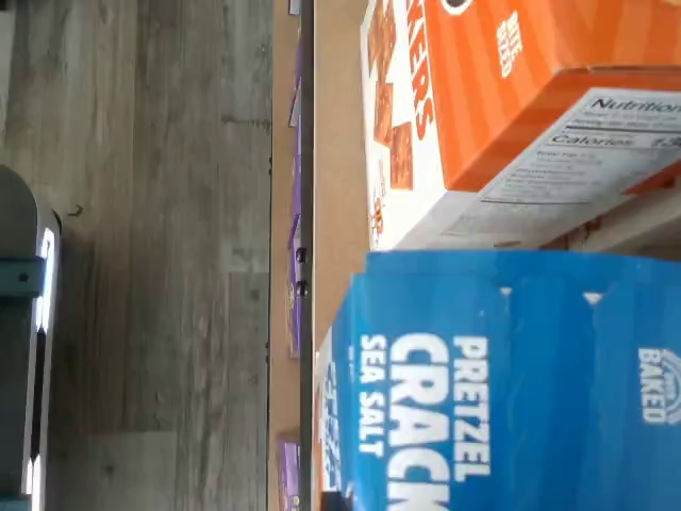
Question: distance from camera to the spot at (9, 188), in m? Return JSON.
Answer: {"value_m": 0.710}

Question: Is the spot at (183, 178) nearer to the camera than the spot at (471, 69), or the other way round? Return JSON.
Answer: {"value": "spot at (471, 69)"}

Question: Where along the depth axis is the spot at (205, 30), counting from the camera, in m? Return JSON.
Answer: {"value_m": 1.154}

Question: The spot at (183, 178) is how far from the spot at (287, 115), in m? Return JSON.
Answer: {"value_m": 0.207}

Question: For the spot at (474, 193) and the spot at (626, 216), whose distance to the camera is larger? Return JSON.
Answer: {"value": "spot at (626, 216)"}

Question: Please report the distance between the lens and the spot at (287, 115). Measure in m. Return JSON.
Answer: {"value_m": 1.068}

